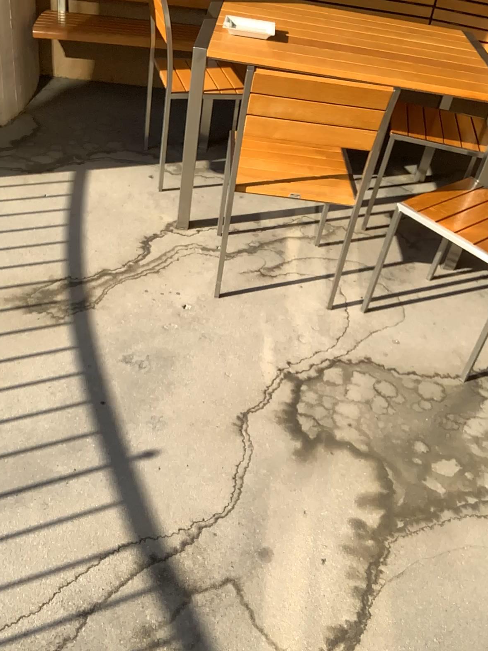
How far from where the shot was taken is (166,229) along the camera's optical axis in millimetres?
2813

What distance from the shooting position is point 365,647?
1524 mm

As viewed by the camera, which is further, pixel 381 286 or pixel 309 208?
pixel 309 208

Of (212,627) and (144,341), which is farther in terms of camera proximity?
(144,341)

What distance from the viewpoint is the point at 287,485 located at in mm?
1855

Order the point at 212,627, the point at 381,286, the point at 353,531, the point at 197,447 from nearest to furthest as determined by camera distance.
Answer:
1. the point at 212,627
2. the point at 353,531
3. the point at 197,447
4. the point at 381,286

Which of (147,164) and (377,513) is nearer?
(377,513)

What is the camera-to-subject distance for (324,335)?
2.41 metres

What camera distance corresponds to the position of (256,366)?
7.28ft

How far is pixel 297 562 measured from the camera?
5.46ft

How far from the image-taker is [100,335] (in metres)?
2.22

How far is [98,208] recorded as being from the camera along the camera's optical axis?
9.42 feet

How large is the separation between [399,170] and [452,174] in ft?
1.12

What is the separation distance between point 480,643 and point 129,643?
2.69 feet

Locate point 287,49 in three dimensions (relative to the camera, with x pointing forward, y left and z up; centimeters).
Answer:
(251, -16, 104)

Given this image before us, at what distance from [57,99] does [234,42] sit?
159cm

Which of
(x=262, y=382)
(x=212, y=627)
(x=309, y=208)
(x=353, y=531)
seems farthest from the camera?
(x=309, y=208)

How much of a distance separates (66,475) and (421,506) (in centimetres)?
98

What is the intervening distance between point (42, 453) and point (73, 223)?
1221mm

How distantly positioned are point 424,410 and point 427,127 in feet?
5.07

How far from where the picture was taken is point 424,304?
2653 mm

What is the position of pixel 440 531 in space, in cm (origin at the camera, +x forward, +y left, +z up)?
(181, -53, -56)

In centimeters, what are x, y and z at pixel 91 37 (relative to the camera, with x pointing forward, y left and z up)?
(362, 83, 157)
